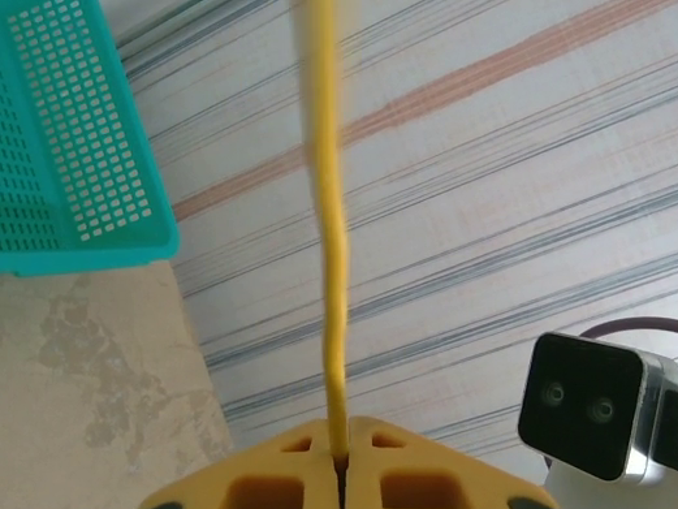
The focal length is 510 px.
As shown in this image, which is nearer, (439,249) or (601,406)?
(601,406)

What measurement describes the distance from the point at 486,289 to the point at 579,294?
0.110 metres

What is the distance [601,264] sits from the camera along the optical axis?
0.610 meters

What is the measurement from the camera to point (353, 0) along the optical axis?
2.205 feet

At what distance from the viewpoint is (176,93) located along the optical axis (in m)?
0.741

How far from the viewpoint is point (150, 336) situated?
579 mm

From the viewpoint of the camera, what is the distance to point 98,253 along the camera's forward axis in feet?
1.279

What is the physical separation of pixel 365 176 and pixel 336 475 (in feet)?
2.042

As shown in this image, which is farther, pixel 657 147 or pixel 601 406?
pixel 657 147

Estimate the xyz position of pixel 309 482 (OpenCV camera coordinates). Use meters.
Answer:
(-0.004, 0.031, 0.069)

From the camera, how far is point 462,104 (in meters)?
0.644

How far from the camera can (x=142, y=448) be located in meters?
0.506

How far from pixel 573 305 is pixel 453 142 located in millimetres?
250

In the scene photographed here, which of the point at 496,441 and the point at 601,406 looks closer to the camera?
the point at 601,406

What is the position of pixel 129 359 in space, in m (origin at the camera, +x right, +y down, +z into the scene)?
(-0.222, 0.112, 0.533)

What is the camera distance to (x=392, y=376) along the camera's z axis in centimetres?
67.6

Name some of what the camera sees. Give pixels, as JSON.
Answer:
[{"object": "yellow cable", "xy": [331, 206]}]

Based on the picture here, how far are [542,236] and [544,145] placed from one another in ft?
0.366
